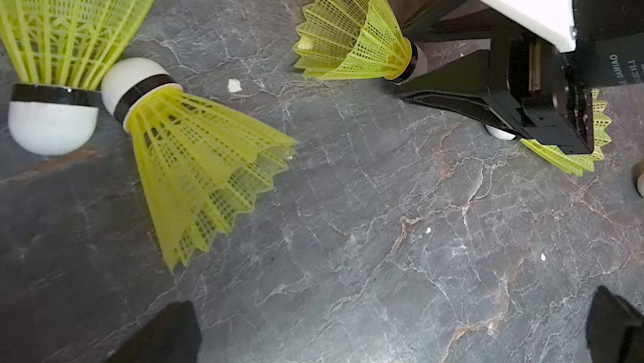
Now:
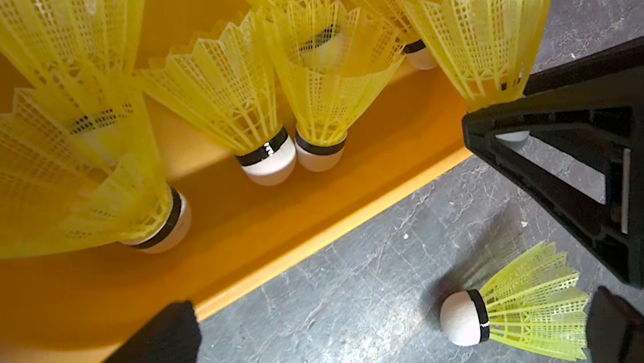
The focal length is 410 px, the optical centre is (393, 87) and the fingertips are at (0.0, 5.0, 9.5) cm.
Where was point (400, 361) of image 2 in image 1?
[452, 137]
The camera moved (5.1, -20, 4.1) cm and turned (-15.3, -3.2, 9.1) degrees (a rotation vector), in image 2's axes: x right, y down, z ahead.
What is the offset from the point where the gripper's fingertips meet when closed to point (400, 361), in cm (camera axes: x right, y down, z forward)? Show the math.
Same point in image 1: (452, 137)
Lens distortion: small
Corrected for the turn = (452, 137) rotated by (15.3, 3.2, -9.1) degrees = (475, 15)
Disparity in y = 15 - 361 = -346 px
Pixels from centre = 15 - 87 = -72 px
Depth = (focal length * move down - pixels from centre * move ahead) / disparity = (410 * (-20) - (-72) * 4.1) / (-346) = (-8200 - (-295.2)) / (-346) = -7904.8 / (-346) = 22.8 cm
Right of the camera ≈ 0.4 cm
Down from the camera ≈ 14.3 cm
From the fingertips = (right, down, depth) - fingertips = (0.4, 14.3, 22.8) - (0.0, 5.0, 9.5) = (0.4, 9.3, 13.3) cm
Would the fingertips close on that exact spot? no
